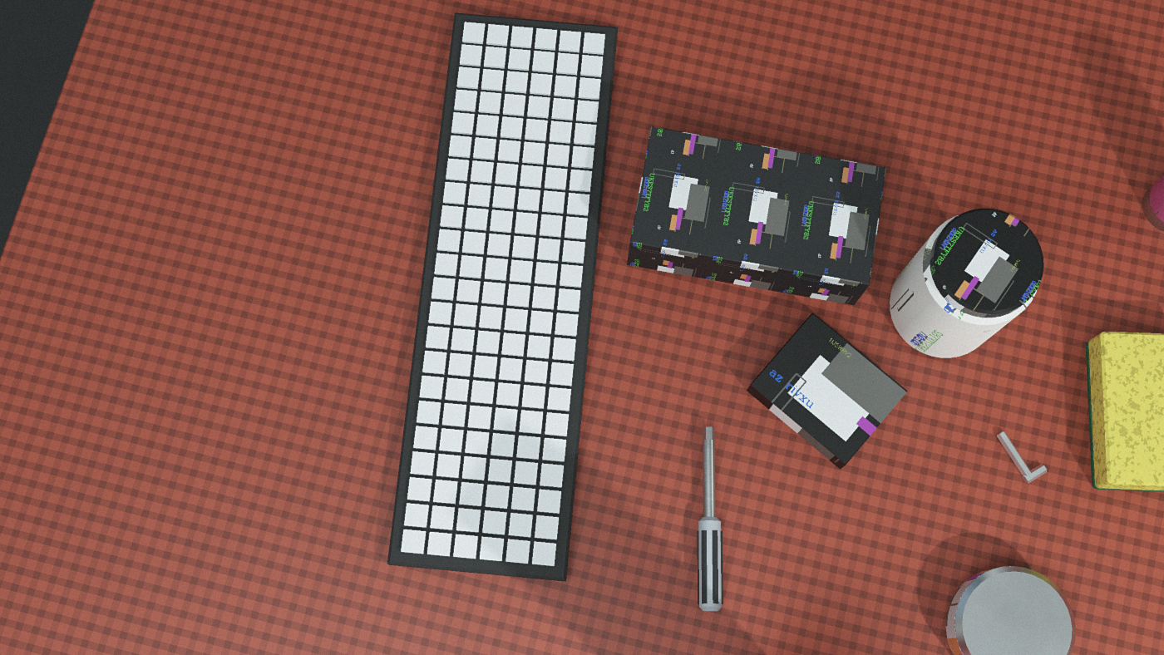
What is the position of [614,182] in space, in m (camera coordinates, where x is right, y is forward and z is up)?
(0.026, 1.125, 0.113)

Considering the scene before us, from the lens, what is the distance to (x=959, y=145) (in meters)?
1.13

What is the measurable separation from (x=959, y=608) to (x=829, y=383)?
183 mm

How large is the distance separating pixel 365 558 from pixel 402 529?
0.123 ft

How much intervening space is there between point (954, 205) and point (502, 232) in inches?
13.83

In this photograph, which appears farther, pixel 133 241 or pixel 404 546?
pixel 133 241

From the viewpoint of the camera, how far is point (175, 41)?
115.1 cm

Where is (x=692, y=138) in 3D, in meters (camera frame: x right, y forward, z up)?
(0.082, 1.068, 0.140)

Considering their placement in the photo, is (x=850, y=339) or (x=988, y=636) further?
(x=850, y=339)

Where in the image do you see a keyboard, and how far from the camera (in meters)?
(505, 300), 1.089 meters

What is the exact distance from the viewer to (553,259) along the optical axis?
109.3 centimetres

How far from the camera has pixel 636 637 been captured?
104.6 centimetres

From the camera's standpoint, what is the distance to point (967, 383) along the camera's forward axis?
3.575ft

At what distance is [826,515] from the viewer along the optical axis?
106.6cm

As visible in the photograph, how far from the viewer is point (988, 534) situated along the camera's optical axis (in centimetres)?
106.4

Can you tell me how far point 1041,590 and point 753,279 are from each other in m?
0.30

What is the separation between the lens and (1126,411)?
41.33 inches

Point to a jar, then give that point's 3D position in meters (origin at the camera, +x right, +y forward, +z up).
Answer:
[966, 283], at (0.258, 0.969, 0.030)
